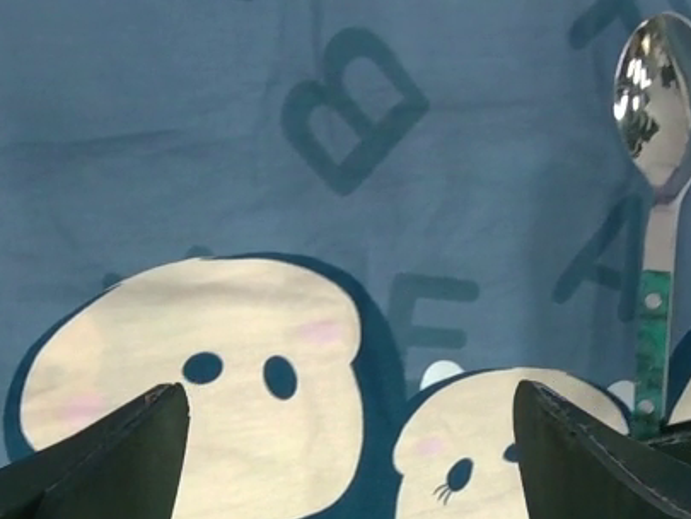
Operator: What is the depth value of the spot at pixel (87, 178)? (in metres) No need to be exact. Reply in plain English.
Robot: The distance from the camera to the spot at pixel (87, 178) is 0.24 m.
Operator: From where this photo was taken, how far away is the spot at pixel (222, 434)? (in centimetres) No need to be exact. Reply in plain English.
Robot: In this image, the depth of the spot at pixel (222, 434) is roughly 28 cm.
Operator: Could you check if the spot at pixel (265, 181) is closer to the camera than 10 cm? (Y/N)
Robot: N.
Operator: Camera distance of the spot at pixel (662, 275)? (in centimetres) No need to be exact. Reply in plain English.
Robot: From where the picture was taken, the spot at pixel (662, 275) is about 31 cm away.
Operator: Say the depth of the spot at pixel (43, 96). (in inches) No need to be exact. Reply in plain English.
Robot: In camera coordinates, the spot at pixel (43, 96) has a depth of 9 in.
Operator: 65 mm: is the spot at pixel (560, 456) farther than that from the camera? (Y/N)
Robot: Y.
